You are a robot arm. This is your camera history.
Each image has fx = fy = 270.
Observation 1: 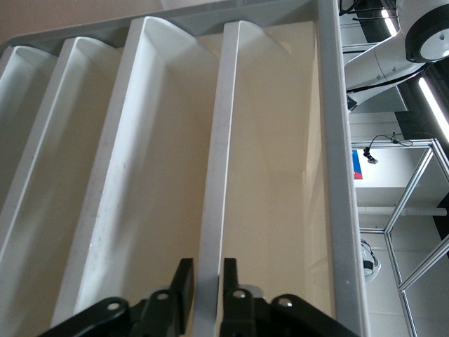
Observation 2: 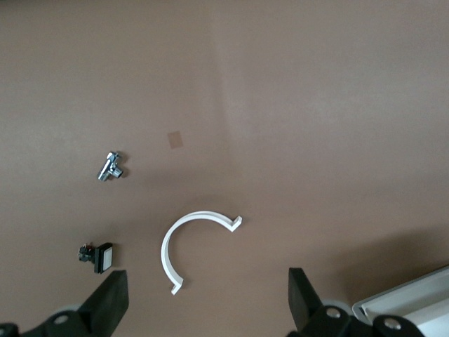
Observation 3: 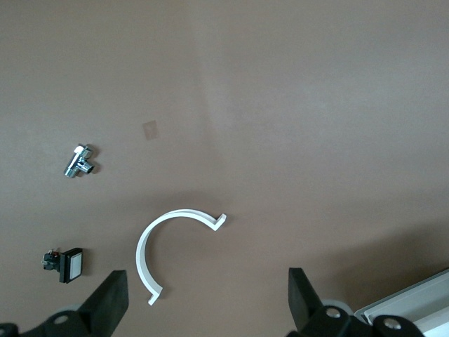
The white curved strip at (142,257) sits 466 mm from the camera.
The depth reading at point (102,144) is 463 mm.
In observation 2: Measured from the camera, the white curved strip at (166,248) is 528 mm away.
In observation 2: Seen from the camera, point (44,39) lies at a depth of 491 mm.
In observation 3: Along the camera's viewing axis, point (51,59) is 454 mm out.
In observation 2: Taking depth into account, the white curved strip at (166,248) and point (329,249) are 317 mm apart.
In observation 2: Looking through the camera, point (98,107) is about 504 mm away.
